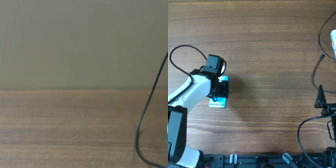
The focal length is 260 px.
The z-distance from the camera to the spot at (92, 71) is 62.6cm.
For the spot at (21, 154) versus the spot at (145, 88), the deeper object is the spot at (145, 88).
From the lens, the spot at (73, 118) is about 50.8cm away.
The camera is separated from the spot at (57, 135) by 45.9cm.
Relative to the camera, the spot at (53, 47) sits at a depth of 61.5cm.
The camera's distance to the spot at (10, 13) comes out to 59.8cm.
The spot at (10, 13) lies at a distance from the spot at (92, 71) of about 22.8cm.
